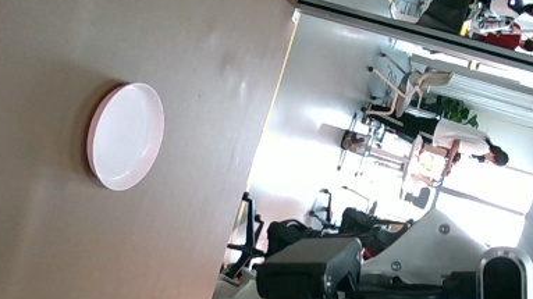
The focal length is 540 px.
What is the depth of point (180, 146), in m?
1.075
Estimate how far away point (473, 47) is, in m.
1.306
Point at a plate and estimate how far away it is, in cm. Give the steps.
Pixel: (127, 130)
Edges: (112, 188), (138, 84)
Size in pixels = sqrt((138 - 112)^2 + (188 - 84)^2) = 107 px
True size: about 17.5 cm
Depth = focal length * true size / size in pixels = 540 * 17.5 / 107 = 88.3 cm
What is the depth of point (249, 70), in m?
1.262
